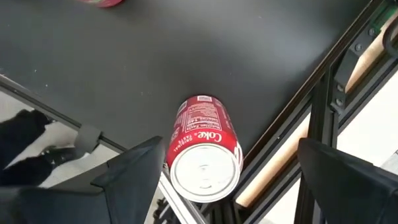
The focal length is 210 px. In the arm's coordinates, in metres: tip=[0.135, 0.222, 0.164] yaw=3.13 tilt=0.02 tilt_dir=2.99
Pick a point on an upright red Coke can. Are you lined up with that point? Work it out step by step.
Upright red Coke can: at (200, 148)
Spot straight below the gripper: (216, 73)
Error right in the picture ~ -0.018 m
Error up in the picture ~ -0.032 m
Picture right, in the arm's axes = (cos(yaw), sin(yaw)) = (cos(3.13), sin(3.13)) = (-1.000, 0.012)
Picture up, in the arm's axes = (-sin(yaw), cos(yaw)) = (-0.012, -1.000)
Move = error right * picture right + error up * picture up = -0.018 * (-1.000, 0.012) + (-0.032) * (-0.012, -1.000) = (0.018, 0.032) m
Goal = tip + move = (0.135, 0.222) + (0.018, 0.032) = (0.153, 0.254) m
Distance to move = sqrt(0.018**2 + 0.032**2) = 0.037 m
Lined up (within 0.02 m)? 0.037 >= 0.02, so no
